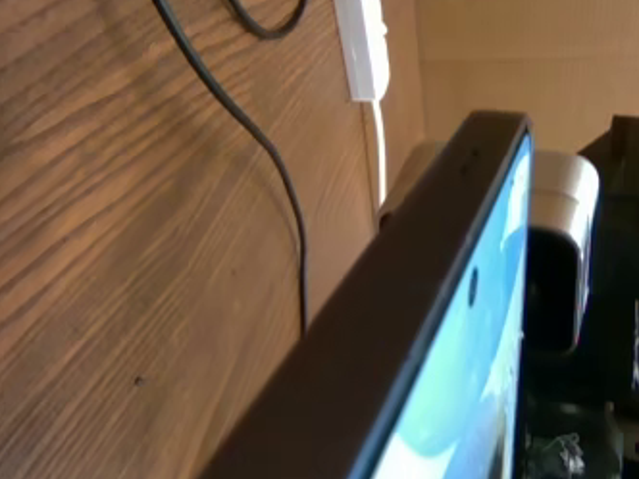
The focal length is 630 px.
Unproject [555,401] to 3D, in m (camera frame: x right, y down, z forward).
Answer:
(0.061, 0.042, 0.154)

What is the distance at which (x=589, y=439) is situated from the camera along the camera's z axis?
14.1 cm

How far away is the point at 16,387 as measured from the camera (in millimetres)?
212

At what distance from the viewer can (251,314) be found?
372mm

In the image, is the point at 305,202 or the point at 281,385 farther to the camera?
the point at 305,202

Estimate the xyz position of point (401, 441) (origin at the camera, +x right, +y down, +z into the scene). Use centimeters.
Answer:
(0.6, 1.6, 4.9)

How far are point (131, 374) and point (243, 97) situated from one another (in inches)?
6.50

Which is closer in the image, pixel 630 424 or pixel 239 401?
pixel 630 424

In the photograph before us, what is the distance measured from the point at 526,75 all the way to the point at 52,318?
29.43 inches

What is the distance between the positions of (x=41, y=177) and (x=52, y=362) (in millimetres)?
61

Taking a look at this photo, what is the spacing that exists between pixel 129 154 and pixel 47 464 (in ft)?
0.383

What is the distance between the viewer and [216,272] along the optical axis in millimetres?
332

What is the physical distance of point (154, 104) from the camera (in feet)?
0.918

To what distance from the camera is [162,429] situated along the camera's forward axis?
0.286 metres

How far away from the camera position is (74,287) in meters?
0.235

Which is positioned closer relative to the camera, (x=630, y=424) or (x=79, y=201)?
(x=630, y=424)

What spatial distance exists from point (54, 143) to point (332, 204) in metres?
0.300

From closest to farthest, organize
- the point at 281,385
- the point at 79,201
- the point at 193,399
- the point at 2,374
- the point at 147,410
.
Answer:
1. the point at 281,385
2. the point at 2,374
3. the point at 79,201
4. the point at 147,410
5. the point at 193,399

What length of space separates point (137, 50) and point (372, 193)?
38.1 cm

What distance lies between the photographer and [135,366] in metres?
0.268

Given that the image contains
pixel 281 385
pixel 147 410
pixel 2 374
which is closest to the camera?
pixel 281 385

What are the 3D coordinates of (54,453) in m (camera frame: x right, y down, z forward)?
(-0.087, 0.072, 0.226)

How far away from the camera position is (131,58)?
264 mm
